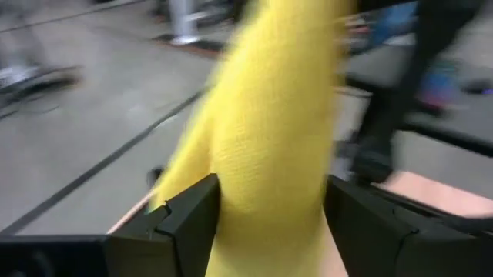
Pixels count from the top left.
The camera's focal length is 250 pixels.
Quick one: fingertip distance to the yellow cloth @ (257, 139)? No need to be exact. approx 3 centimetres
